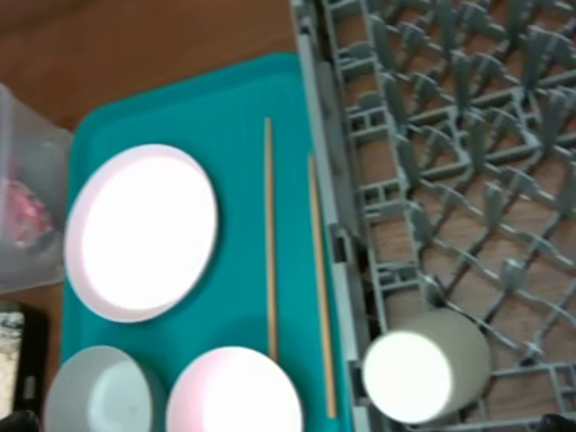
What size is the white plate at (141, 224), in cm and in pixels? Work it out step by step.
True span ≈ 18.5 cm
Edges: (100, 315), (181, 152)
Span in the image = sqrt((181 - 100)^2 + (315 - 152)^2) = 182 px
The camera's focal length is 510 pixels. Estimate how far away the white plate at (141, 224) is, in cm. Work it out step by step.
Depth = focal length * true span / span in the image = 510 * 18.5 / 182 = 51.8 cm
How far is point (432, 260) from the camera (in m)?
0.424
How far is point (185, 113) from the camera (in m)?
0.553
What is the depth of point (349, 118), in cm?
46.5
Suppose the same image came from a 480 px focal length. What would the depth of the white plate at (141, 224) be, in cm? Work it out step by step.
Depth = focal length * true span / span in the image = 480 * 18.5 / 182 = 48.8 cm
